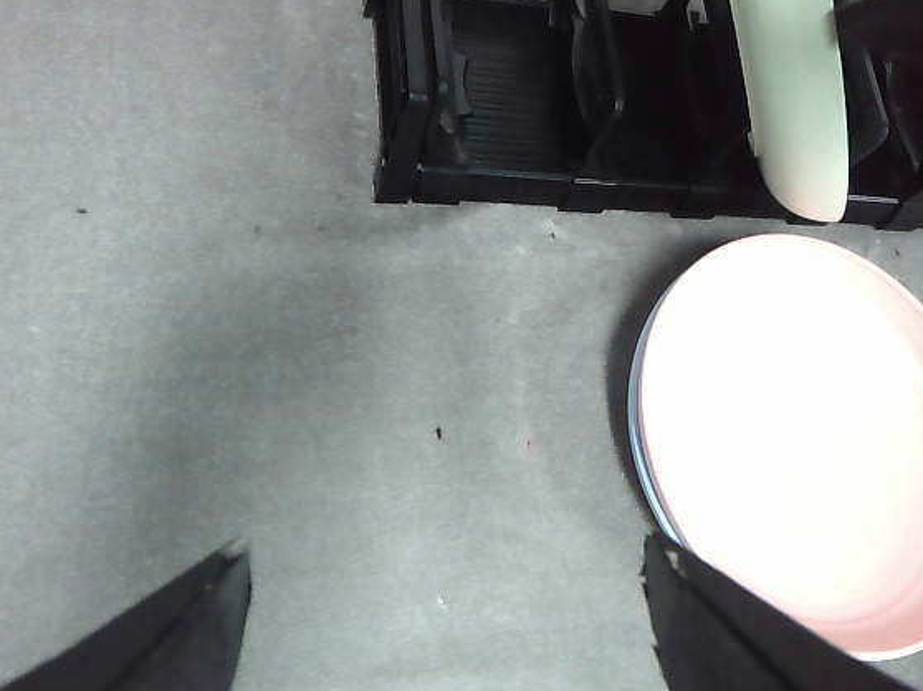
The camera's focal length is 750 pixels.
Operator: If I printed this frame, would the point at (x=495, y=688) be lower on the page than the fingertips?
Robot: yes
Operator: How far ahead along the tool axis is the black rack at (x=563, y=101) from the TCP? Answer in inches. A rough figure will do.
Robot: roughly 13 inches
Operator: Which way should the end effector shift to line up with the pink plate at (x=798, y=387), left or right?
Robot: right
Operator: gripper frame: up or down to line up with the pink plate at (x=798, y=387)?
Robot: down
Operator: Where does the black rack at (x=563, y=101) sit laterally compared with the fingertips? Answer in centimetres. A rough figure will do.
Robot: right: 6 centimetres
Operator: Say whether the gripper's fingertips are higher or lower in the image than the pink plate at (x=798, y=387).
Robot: lower
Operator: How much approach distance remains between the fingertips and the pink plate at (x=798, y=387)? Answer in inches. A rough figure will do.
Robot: roughly 10 inches
